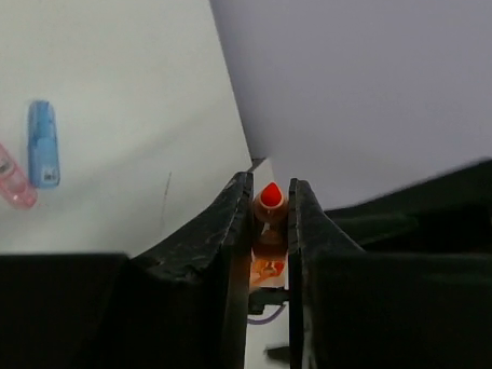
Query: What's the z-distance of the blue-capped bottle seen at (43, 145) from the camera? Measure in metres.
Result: 0.403 m
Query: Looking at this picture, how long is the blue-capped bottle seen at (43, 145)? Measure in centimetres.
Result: 8.5 cm
